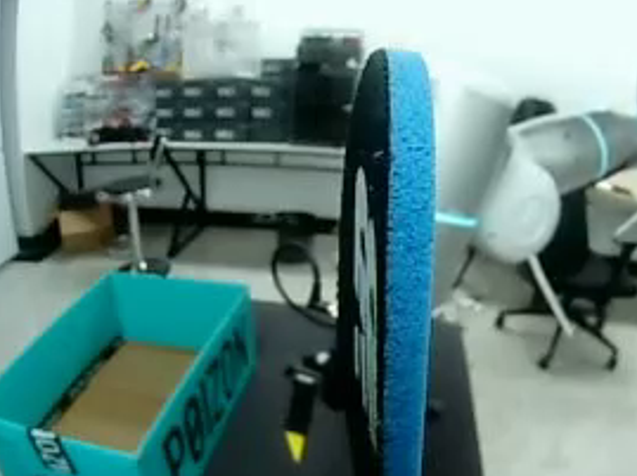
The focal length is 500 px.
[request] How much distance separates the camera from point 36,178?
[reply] 3.25 m
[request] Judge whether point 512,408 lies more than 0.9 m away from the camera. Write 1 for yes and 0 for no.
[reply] 1
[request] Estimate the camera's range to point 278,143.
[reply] 2.86 m
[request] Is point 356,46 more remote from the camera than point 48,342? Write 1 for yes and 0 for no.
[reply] 1
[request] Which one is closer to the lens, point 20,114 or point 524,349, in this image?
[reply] Point 524,349
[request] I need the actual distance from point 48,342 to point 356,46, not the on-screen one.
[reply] 2.41 m
